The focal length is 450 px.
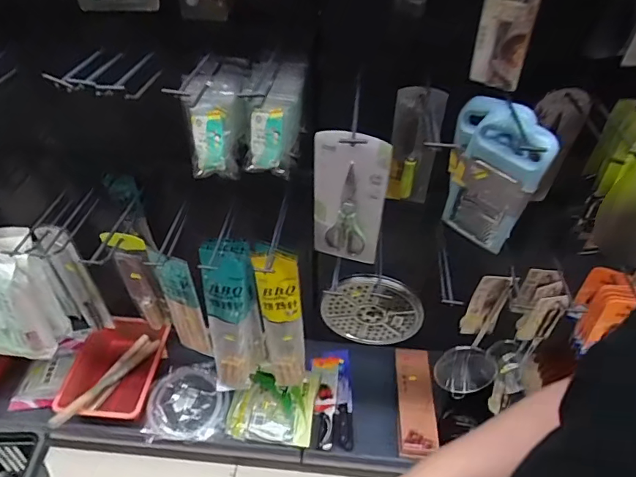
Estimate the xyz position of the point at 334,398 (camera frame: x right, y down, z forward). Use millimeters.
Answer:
(52, 515, 1457)

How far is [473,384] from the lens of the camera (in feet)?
4.012

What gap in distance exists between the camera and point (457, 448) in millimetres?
509

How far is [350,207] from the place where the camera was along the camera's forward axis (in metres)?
0.786

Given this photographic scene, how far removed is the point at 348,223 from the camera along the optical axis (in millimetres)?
808

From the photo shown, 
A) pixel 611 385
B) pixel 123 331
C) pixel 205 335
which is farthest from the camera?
pixel 123 331

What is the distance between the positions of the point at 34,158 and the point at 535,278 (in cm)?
138.8

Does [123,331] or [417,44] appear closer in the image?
[417,44]

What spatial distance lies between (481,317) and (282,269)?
18.71 inches

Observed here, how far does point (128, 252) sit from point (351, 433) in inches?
34.32

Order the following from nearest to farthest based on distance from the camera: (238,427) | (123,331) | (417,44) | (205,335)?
(417,44)
(205,335)
(238,427)
(123,331)

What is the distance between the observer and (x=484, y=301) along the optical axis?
101.8 centimetres

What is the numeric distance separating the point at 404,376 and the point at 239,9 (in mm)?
1173

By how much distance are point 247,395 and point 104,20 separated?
43.14 inches

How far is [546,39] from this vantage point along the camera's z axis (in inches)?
23.39

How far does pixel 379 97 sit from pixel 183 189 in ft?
1.933

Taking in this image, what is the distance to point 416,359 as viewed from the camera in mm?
1498

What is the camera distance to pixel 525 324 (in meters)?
0.974

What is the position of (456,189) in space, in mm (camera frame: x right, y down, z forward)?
(256, -92, 838)

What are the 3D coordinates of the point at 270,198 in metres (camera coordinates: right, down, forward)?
(-0.127, -0.107, 1.210)

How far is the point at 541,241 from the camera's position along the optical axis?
143.3cm

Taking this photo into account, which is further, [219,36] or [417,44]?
[417,44]
